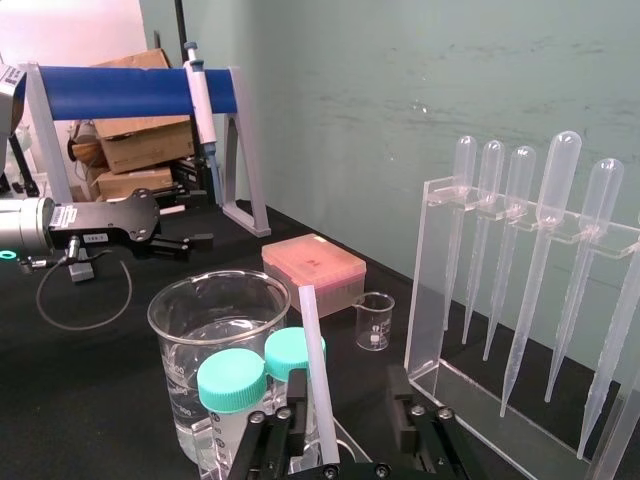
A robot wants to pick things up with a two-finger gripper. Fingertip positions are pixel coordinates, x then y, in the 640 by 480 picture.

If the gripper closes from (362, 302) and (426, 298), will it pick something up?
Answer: No

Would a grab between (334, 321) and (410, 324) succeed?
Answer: Yes

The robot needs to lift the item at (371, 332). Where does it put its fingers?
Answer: [[343, 323], [402, 327]]

